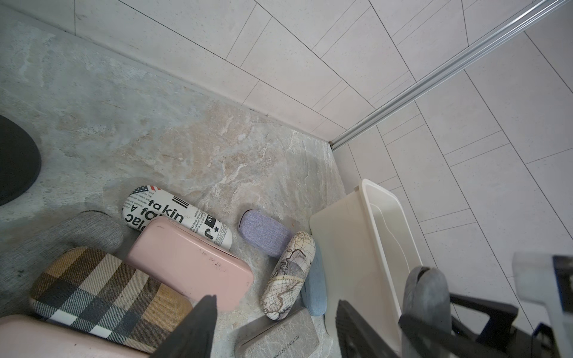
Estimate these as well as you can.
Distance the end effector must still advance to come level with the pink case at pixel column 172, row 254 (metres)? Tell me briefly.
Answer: 0.126 metres forward.
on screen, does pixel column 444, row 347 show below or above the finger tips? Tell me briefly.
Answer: In the picture, pixel column 444, row 347 is below the finger tips.
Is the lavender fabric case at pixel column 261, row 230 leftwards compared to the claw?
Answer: yes
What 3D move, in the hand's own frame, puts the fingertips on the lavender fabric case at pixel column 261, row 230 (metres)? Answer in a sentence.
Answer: Shift 0.032 metres left, 0.150 metres down and 0.240 metres forward.
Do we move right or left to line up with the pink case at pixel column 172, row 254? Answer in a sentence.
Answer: Pretty sure it's left.
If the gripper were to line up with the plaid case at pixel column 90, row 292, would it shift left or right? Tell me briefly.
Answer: Left, as far as I can tell.
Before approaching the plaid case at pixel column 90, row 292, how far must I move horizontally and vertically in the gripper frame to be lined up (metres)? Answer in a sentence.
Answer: To center the plaid case at pixel column 90, row 292 on the tool axis, the gripper moves 0.174 metres left and 0.076 metres down.
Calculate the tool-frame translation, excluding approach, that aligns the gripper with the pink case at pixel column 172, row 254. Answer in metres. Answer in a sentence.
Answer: The sideways and vertical offset from the gripper's axis to the pink case at pixel column 172, row 254 is 0.133 metres left and 0.094 metres down.
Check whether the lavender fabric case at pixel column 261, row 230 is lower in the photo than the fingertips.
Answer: No.
